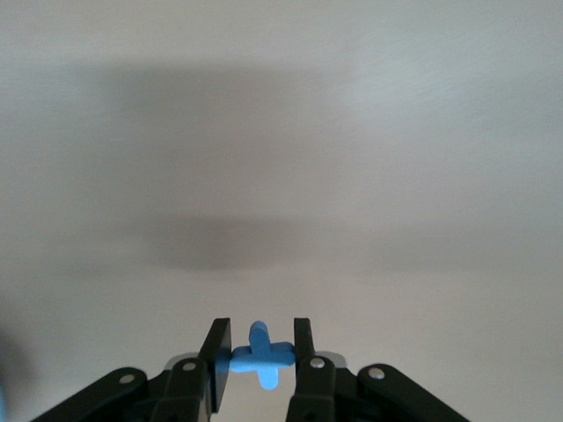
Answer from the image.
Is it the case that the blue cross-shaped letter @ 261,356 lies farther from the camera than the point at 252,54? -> No
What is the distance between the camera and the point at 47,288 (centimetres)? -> Maybe 26.5 centimetres.
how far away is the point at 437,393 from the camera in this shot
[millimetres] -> Maybe 295 millimetres.
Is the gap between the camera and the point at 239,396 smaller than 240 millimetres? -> No
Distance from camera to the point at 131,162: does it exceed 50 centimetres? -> No
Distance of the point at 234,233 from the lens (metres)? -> Its depth is about 0.247 metres.
